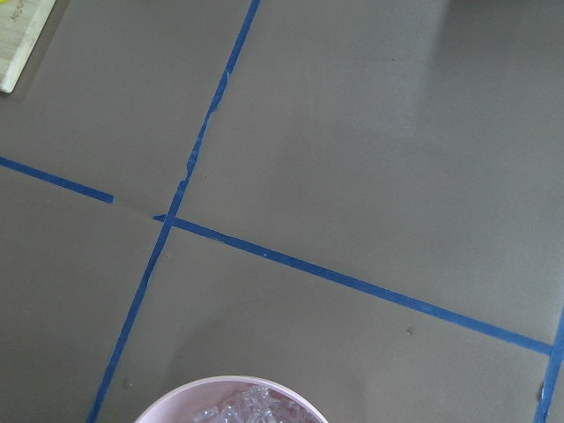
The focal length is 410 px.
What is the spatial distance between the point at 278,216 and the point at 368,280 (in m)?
0.114

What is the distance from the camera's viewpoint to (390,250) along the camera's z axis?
41.0 cm

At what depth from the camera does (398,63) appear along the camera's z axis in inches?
17.46

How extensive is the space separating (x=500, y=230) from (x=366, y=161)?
5.82 inches

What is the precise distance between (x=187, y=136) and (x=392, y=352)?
0.315 metres

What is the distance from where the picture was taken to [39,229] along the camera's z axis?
0.466 m

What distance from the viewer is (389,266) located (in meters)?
0.408

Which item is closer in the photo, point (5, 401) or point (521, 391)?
point (521, 391)

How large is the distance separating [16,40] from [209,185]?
310mm

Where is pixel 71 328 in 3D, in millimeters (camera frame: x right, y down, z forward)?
(-229, 128, 440)

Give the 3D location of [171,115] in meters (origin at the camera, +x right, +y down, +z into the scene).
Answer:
(-0.128, -0.108, 0.469)

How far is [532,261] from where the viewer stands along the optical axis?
39.1 centimetres

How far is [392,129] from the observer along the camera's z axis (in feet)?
1.416

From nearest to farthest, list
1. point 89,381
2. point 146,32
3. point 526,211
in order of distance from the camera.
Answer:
point 526,211, point 89,381, point 146,32

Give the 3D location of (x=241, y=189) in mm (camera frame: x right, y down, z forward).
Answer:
(-45, -22, 442)

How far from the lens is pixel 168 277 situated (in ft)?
1.430

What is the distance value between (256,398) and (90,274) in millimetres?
229

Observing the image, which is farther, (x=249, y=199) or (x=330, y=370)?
(x=249, y=199)

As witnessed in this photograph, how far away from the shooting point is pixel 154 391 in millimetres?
416

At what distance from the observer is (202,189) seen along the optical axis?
1.469 feet

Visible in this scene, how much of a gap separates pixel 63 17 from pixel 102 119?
0.155 m

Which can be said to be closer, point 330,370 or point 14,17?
point 330,370

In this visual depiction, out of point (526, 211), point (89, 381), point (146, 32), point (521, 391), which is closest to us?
point (521, 391)
